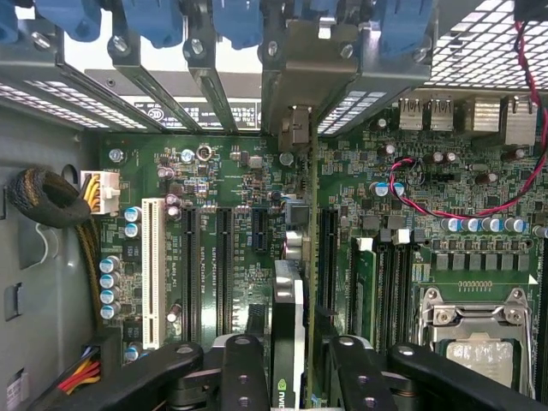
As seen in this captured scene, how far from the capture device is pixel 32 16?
0.087m

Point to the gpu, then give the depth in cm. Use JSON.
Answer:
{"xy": [289, 335], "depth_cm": 12.4}

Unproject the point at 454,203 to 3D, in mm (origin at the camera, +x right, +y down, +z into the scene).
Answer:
(112, -4, 207)

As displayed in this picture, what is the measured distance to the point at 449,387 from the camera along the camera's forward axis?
83 millimetres

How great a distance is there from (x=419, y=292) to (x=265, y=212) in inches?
4.23

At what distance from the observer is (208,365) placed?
0.095 metres

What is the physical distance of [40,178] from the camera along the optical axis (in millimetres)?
140

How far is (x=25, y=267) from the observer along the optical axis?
148 mm

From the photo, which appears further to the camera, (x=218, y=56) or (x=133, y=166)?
(x=133, y=166)

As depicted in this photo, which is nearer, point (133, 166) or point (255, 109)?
point (255, 109)

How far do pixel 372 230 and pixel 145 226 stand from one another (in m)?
0.134

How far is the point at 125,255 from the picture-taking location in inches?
7.77

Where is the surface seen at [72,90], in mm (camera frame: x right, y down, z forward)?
(-68, -40, 113)

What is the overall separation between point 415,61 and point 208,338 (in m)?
0.182

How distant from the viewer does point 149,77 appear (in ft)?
0.335

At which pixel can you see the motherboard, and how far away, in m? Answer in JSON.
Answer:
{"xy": [214, 232], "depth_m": 0.202}

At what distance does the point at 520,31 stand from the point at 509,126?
0.102 metres

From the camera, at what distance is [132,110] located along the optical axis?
145 millimetres

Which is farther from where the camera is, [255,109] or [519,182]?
[519,182]
